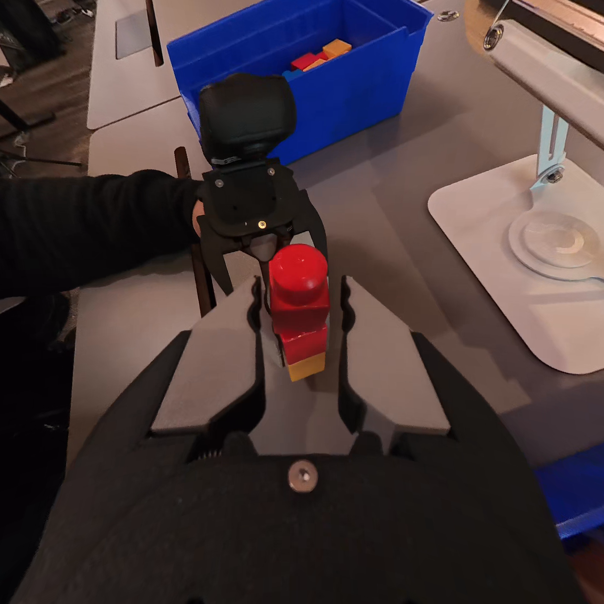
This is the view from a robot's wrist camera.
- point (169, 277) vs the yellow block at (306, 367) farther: point (169, 277)
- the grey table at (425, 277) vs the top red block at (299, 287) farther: grey table
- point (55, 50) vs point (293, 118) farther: point (55, 50)
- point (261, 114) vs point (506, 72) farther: point (506, 72)
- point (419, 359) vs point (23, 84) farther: point (23, 84)
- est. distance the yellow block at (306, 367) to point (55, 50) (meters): 4.53
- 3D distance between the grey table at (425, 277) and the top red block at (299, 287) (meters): 0.20
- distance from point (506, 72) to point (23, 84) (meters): 4.30
